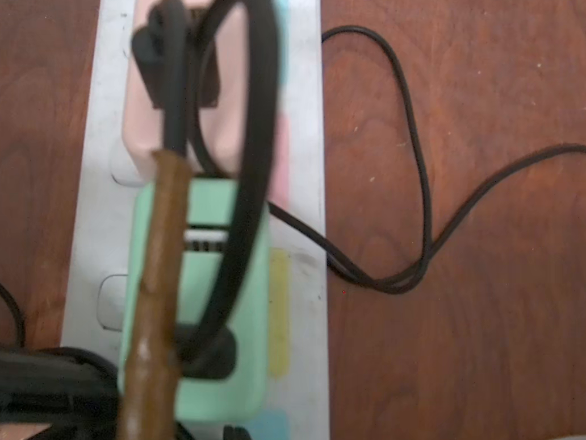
Which of the spot at x=574, y=335 and the spot at x=377, y=429 is at the greater distance from the camera? Answer: the spot at x=574, y=335
What's the 3D distance the spot at x=574, y=335 to the spot at x=461, y=322? Round it. Answer: 4 cm
Is the spot at x=488, y=414 out past 8 cm from the camera? Answer: yes
What's the 3D distance the spot at x=431, y=400 to the spot at x=488, y=414? Round it. Answer: 2 cm
